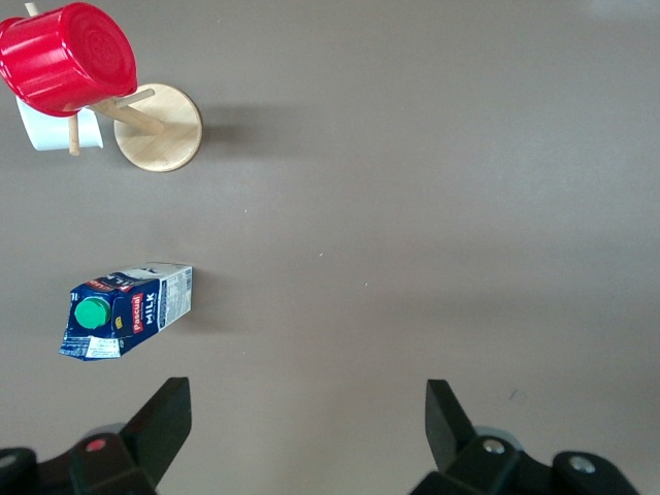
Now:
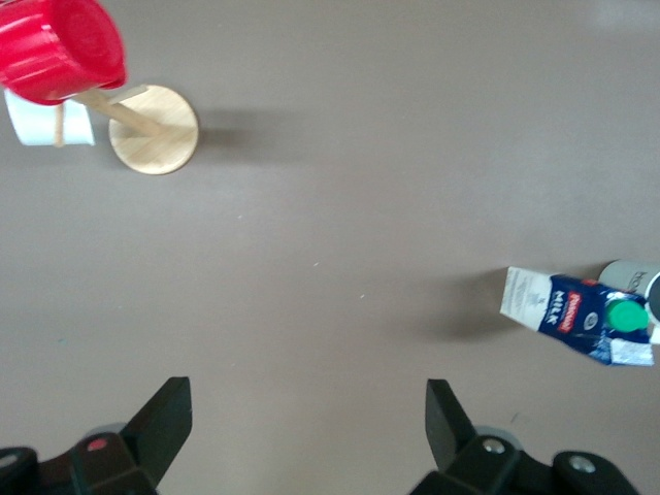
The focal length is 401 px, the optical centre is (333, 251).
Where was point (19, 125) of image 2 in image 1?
[32, 133]
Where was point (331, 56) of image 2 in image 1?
[330, 49]
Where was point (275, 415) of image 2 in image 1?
[286, 398]
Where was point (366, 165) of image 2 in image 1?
[367, 157]
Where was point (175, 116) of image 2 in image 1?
[178, 113]
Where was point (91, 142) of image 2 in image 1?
[100, 145]
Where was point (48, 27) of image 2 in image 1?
[64, 44]
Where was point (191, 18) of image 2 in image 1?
[189, 14]
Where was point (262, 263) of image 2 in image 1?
[268, 255]
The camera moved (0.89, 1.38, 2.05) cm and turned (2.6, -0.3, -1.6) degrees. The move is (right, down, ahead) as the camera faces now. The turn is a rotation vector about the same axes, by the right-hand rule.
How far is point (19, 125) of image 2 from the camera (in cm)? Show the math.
In image 1: (32, 133)
Lens distortion: small
With the camera's turn undone = (32, 133) rotated by (-2.6, 0.3, 1.6) degrees = (42, 145)
Disparity in x = 42 - 19 = 23 px
Pixels from centre = 42 - 333 = -291 px
Depth = (focal length × move right - pixels from centre × move ahead) / disparity = (401 × 0.89 - (-291) × 2.05) / 23 = (356.89 - (-596.55)) / 23 = 953.44 / 23 = 41.5 cm
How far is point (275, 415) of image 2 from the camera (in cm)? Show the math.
In image 1: (286, 398)
Lens distortion: small
With the camera's turn undone = (286, 398) rotated by (-2.6, 0.3, 1.6) degrees = (283, 418)
Disparity in x = 283 - 275 = 8 px, too small to triangulate
Depth by eye ≈ 61.0 cm
